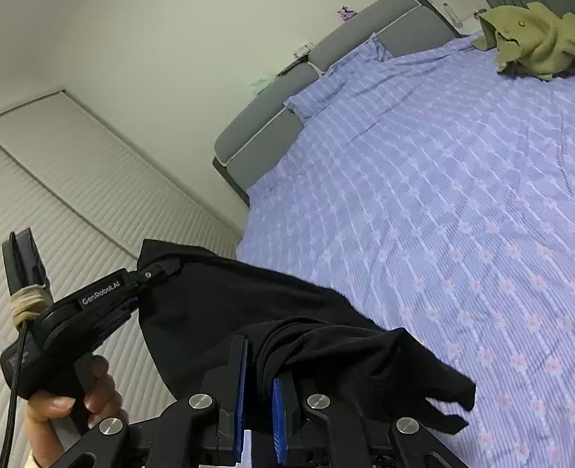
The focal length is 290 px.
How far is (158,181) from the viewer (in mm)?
2070

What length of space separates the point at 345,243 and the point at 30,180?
1.631 metres

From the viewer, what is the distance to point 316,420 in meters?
0.065

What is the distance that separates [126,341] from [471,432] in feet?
4.477

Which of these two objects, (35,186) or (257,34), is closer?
(35,186)

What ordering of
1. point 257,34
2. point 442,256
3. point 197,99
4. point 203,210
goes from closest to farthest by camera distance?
point 442,256 → point 257,34 → point 197,99 → point 203,210

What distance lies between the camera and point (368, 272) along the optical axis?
2.231ft

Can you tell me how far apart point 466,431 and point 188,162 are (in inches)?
91.39

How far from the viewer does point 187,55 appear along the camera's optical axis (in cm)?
173.9

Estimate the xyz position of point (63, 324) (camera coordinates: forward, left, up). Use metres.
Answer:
(0.138, 0.139, -0.054)

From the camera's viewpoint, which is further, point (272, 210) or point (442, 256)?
point (272, 210)

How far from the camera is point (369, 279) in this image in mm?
661

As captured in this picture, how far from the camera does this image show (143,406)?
101.2cm

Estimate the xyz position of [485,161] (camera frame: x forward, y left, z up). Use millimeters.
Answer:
(605, -503, 193)

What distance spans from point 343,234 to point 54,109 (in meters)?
2.216

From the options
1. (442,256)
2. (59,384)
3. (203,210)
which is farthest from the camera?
(203,210)

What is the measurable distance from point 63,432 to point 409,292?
0.596 m

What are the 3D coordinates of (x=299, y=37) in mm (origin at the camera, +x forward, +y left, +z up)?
(1699, -117, 1358)

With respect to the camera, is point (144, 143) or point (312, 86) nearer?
point (312, 86)

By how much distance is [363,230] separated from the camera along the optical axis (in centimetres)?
79.7

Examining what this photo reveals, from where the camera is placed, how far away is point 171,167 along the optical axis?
7.242ft

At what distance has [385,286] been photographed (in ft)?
2.020

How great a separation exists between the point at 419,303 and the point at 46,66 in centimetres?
295.3
